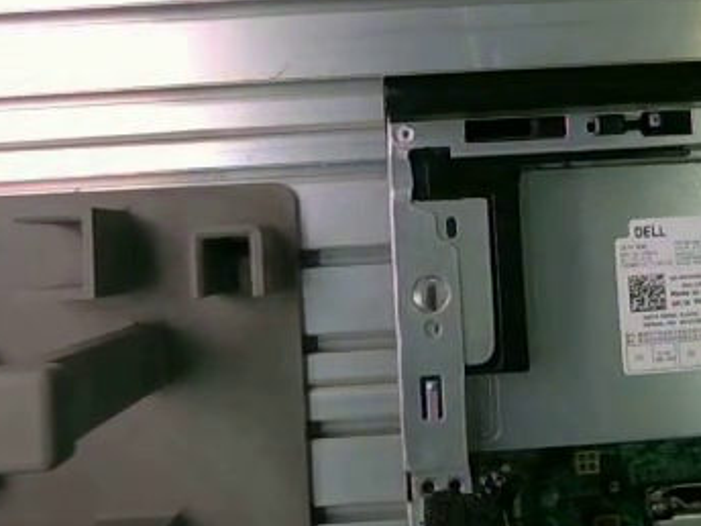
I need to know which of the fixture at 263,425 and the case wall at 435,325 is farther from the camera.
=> fixture
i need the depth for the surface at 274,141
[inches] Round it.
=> 15
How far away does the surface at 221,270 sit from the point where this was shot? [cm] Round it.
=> 36
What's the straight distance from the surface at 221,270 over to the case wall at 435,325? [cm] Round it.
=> 17
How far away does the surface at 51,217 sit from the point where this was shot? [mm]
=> 342
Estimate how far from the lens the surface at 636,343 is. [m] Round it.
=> 0.22
